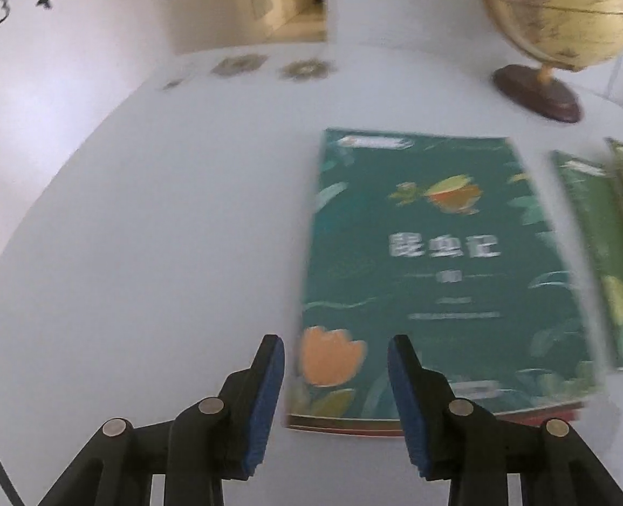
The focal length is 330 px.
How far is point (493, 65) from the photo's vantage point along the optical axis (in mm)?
392

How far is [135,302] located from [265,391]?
6.24 inches

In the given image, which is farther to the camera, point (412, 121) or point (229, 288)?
point (412, 121)

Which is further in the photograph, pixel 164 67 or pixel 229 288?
pixel 164 67

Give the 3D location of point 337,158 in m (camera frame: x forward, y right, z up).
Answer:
(0.244, 0.020, 0.072)

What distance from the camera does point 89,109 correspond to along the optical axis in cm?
107.2

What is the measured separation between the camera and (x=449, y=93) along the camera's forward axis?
1.095ft

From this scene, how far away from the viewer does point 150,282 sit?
0.212m

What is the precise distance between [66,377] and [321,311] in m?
0.185

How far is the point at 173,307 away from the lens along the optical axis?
0.199 m

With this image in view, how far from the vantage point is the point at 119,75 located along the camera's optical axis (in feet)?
3.858

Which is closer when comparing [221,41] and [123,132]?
[123,132]

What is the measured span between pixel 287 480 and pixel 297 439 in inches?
0.90

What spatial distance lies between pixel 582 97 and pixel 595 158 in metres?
0.202

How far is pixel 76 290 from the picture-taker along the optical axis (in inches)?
8.45

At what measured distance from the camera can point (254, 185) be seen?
0.259 m

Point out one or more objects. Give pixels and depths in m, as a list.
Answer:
- white table (147, 250): 0.230 m
- dark green book (437, 271): 0.180 m

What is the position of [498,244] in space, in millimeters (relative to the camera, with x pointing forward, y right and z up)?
(185, 117, 6)
